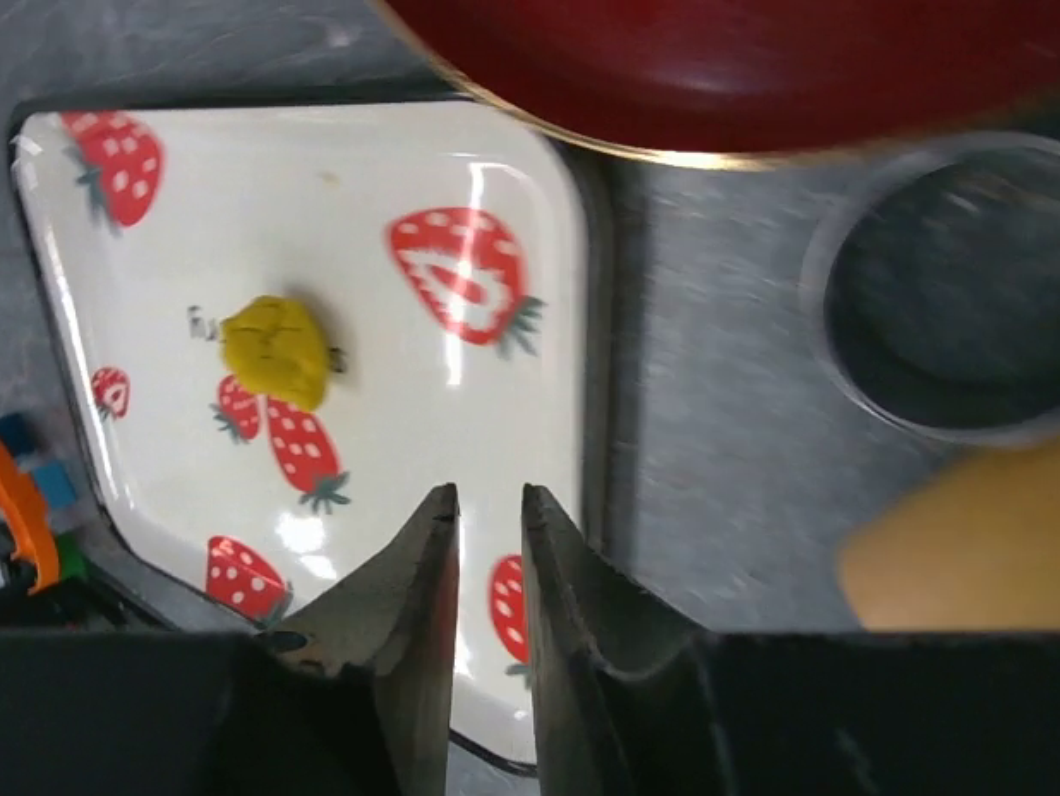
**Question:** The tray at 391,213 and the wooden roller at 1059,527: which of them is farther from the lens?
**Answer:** tray

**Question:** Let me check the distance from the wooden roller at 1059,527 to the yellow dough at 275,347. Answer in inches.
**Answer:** 10

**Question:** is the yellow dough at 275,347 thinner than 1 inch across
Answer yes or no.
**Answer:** No.

